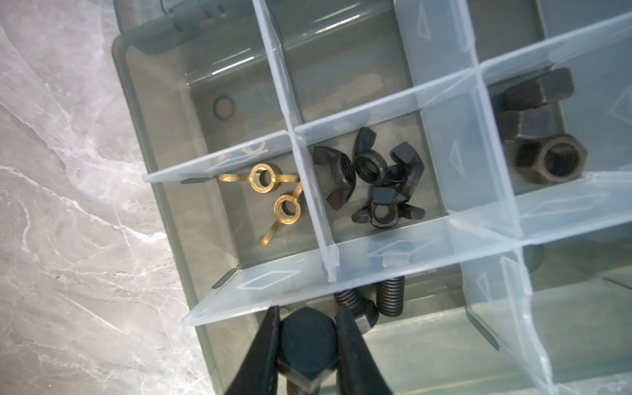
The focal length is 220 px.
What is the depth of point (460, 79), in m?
0.086
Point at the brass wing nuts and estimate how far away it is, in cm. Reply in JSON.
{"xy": [254, 185], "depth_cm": 14.1}
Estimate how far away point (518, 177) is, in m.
0.135
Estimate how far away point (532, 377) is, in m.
0.094
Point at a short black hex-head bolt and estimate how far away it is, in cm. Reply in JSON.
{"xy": [308, 341], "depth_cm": 7.7}
